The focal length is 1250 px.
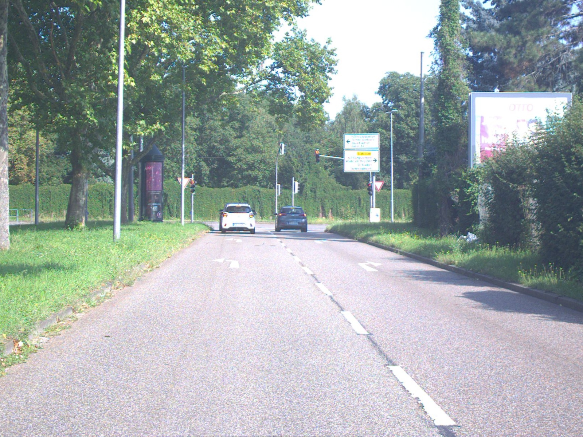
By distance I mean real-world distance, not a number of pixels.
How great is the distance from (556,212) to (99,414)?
17.3 metres

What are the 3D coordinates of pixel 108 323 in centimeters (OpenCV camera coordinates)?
(-220, 125, 1497)

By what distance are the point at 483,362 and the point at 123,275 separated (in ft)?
33.9

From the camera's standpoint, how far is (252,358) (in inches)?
475

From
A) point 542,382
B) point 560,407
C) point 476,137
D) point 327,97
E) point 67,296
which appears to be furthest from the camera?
point 327,97

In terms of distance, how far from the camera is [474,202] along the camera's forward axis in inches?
1749

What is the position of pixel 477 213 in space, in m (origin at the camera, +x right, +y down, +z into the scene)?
(6.46, -0.16, 43.55)

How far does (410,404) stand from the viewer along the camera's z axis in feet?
31.2

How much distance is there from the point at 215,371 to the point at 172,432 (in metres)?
2.76

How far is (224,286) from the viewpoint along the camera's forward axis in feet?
70.0

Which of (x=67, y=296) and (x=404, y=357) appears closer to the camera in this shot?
(x=404, y=357)

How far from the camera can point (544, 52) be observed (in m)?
48.4

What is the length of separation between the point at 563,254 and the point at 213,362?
14.4 metres

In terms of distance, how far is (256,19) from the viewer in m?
47.3

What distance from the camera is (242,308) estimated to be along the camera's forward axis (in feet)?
57.2

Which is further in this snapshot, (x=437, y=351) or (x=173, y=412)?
(x=437, y=351)

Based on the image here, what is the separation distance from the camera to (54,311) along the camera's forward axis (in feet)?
47.7

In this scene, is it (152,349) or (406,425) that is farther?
(152,349)

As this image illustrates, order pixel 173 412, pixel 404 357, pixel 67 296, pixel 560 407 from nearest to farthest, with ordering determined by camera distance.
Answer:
pixel 173 412
pixel 560 407
pixel 404 357
pixel 67 296

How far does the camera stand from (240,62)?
190ft

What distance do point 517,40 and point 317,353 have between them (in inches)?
1502

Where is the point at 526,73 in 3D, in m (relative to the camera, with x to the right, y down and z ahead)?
(9.68, -5.95, 51.58)

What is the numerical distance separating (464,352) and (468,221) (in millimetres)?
33574
